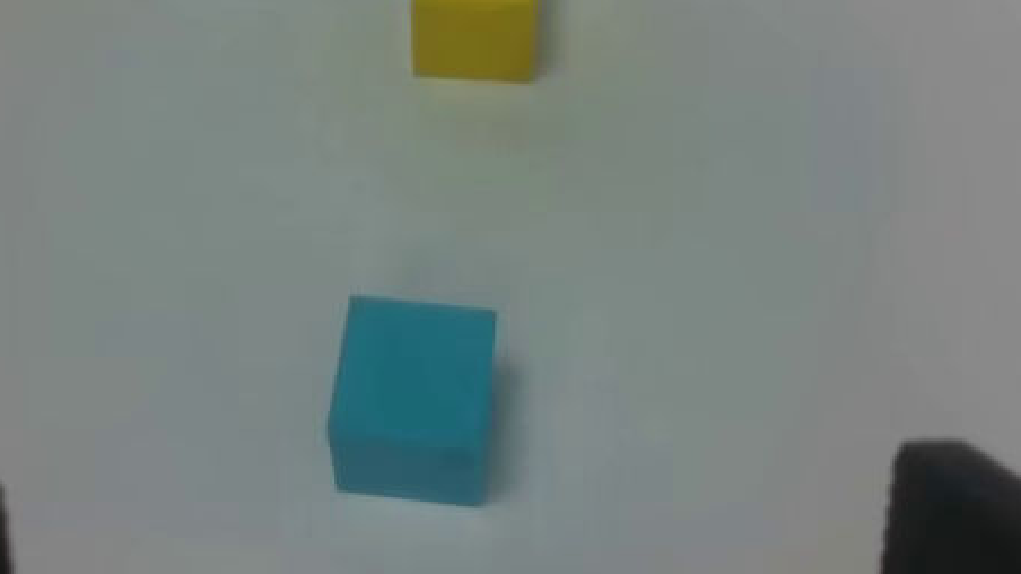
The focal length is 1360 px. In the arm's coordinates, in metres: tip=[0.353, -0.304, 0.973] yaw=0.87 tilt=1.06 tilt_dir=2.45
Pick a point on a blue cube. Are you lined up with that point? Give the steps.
Blue cube: pixel (414, 398)
Going straight down, the gripper lands: below the picture
Gap right in the picture ≈ 0.001 m
Gap up in the picture ≈ 0.118 m
Picture right, in the arm's axes = (cos(yaw), sin(yaw)) = (cos(0.87), sin(0.87)) = (0.645, 0.764)
Picture up, in the arm's axes = (-sin(yaw), cos(yaw)) = (-0.764, 0.645)
Move = gap right × picture right + gap up × picture up = 0.001 × (0.645, 0.764) + 0.118 × (-0.764, 0.645) = (-0.090, 0.077) m
Goal = tip + move = (0.353, -0.304) + (-0.090, 0.077) = (0.263, -0.227) m
Distance to move = √((-0.090)² + 0.077²) = 0.118 m
Lined up (within 0.02 m)? 0.118 ≥ 0.02, so no
